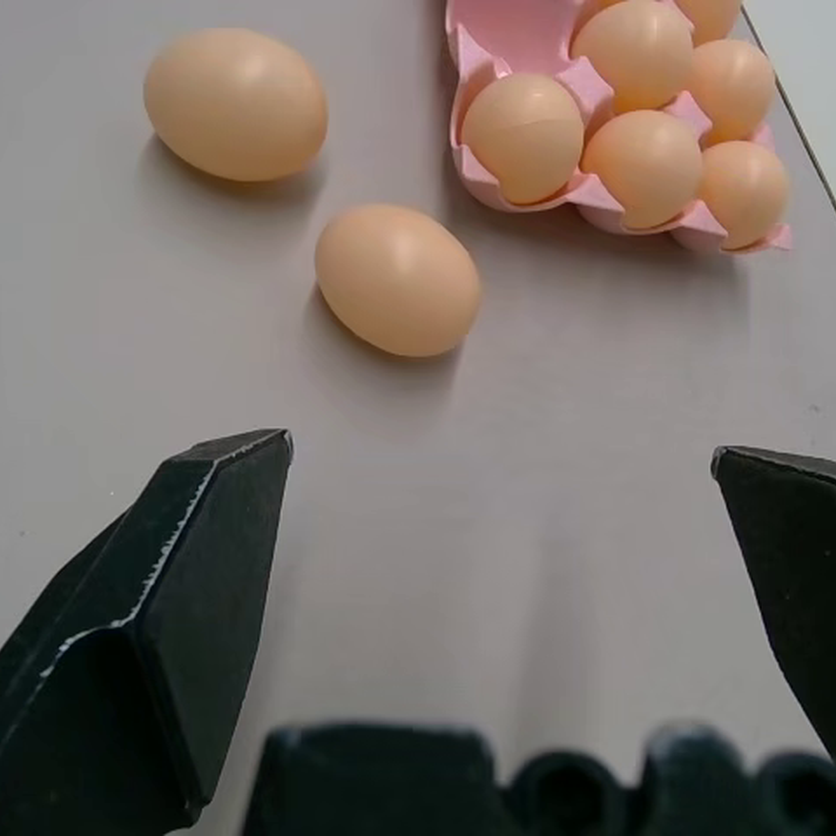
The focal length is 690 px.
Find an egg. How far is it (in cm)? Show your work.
Pixel: (234, 100)
Endpoints: (145, 104), (324, 104)
Apparent size = 324 − 145 = 179 px
Real size ≈ 4.5 cm
Distance from the camera = focal length × real size / apparent size = 690 × 4.5 / 179 = 17.3 cm
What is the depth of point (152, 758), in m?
0.063
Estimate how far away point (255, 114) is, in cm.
17.2
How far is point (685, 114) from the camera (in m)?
0.246
